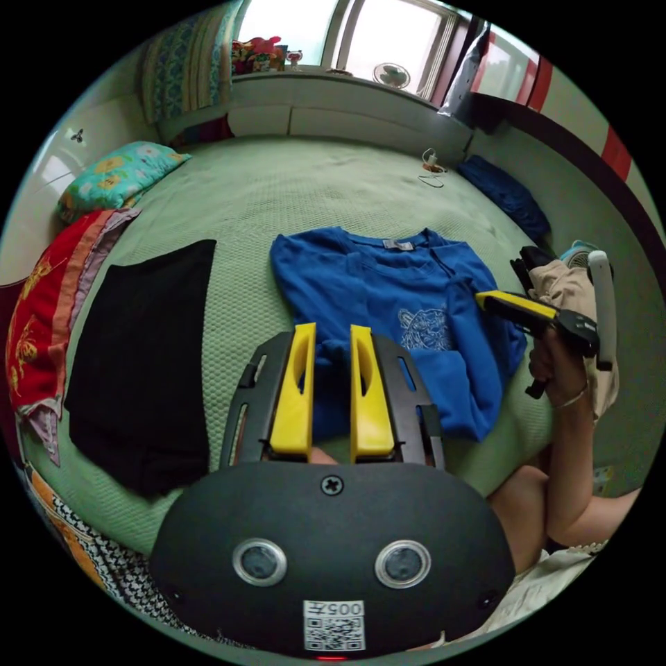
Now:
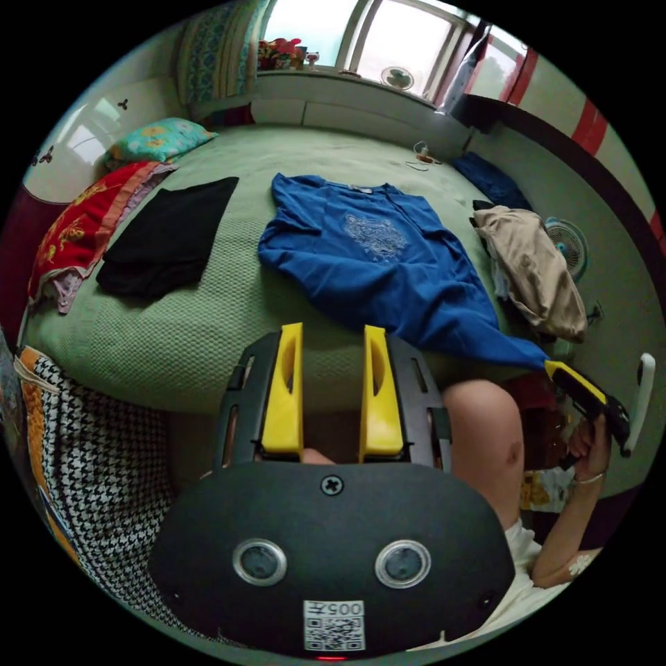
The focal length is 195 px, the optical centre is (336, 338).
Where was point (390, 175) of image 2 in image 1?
[414, 203]
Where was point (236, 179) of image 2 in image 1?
[212, 244]
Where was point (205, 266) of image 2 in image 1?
[210, 457]
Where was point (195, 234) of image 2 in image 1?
[171, 391]
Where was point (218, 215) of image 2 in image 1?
[196, 340]
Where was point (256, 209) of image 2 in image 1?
[256, 322]
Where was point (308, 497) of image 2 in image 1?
on the gripper
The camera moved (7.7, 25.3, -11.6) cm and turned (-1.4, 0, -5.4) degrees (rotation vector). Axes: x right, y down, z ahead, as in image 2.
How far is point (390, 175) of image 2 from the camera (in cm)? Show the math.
Match in image 1: (414, 203)
Lens distortion: too large to triangulate
Estimated depth ≈ 60.9 cm
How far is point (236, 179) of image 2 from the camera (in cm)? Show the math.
Match in image 1: (212, 244)
Lens distortion: too large to triangulate
Estimated depth ≈ 40.0 cm
